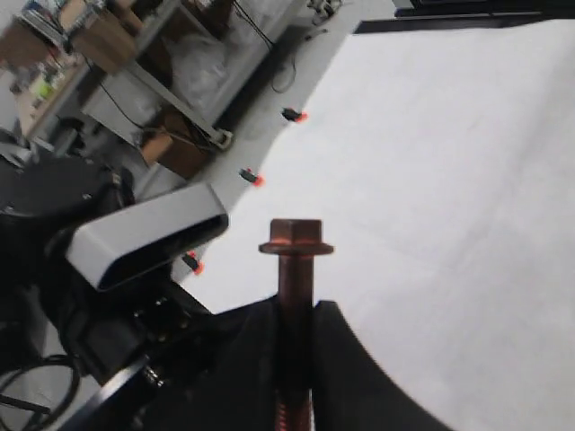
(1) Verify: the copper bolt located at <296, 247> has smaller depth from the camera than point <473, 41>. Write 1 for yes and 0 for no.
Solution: 1
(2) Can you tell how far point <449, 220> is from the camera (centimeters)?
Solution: 43.8
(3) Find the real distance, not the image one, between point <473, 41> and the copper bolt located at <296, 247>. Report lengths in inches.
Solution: 21.5
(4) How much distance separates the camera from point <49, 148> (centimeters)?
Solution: 306.8
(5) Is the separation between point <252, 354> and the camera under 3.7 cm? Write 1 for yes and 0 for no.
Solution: 0
